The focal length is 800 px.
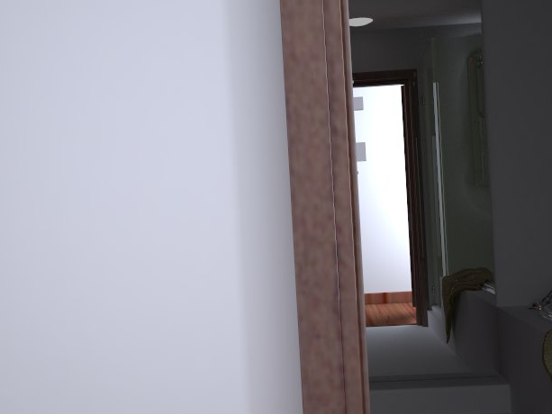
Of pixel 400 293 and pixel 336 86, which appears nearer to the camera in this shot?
pixel 336 86

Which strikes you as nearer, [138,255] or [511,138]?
[138,255]

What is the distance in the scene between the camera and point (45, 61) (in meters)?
1.13

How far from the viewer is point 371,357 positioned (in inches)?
146

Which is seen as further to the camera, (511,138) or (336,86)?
(511,138)

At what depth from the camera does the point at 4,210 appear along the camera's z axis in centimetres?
114

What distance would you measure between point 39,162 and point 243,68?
1.05ft

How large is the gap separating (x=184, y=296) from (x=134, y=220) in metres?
0.13

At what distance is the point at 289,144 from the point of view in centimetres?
106

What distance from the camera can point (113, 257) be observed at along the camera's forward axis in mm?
1128

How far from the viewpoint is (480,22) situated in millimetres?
3704

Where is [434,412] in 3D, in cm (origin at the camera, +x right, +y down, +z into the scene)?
(71, 92, 354)

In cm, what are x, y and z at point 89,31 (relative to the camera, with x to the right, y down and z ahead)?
(-26, -25, 113)

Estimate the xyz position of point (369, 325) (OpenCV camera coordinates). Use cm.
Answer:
(44, 55, 372)

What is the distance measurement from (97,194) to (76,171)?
44mm

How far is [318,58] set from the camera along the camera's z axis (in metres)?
1.06

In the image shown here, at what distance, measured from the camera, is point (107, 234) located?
3.70 feet

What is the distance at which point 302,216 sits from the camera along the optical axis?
1062mm

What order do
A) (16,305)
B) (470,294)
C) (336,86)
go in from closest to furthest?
(336,86) → (16,305) → (470,294)

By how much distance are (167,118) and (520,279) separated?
9.60 ft

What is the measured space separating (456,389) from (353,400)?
104 inches

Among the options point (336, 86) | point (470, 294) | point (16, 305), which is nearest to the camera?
point (336, 86)

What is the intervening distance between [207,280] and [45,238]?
239 mm
